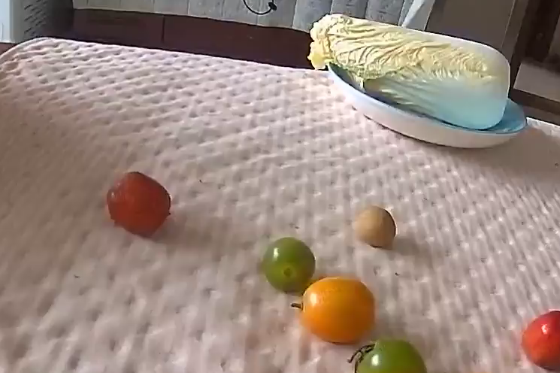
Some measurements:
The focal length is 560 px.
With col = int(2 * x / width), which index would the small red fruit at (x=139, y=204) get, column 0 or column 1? Column 0.
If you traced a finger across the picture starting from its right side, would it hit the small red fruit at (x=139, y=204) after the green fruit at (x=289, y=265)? Yes.
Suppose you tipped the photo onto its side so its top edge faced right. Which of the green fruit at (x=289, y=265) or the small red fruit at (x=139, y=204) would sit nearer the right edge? The small red fruit.
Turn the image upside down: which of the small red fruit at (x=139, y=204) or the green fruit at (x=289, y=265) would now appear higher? The green fruit.
